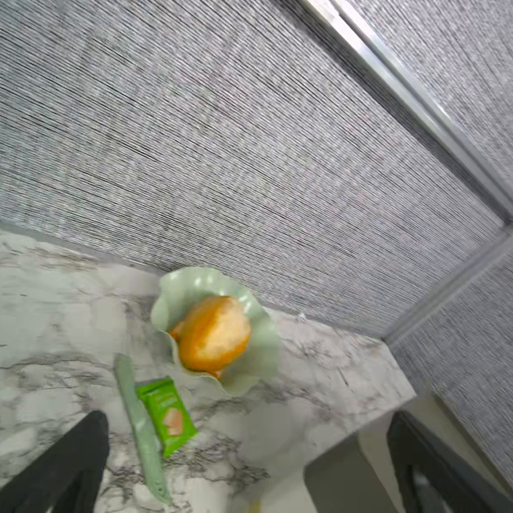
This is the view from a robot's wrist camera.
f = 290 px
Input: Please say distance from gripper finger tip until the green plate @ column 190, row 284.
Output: 16.2 inches.
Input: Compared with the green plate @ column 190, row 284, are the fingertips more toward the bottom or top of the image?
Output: Bottom.
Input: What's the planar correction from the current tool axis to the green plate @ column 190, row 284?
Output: 3.5 inches to the left / 6.8 inches down.
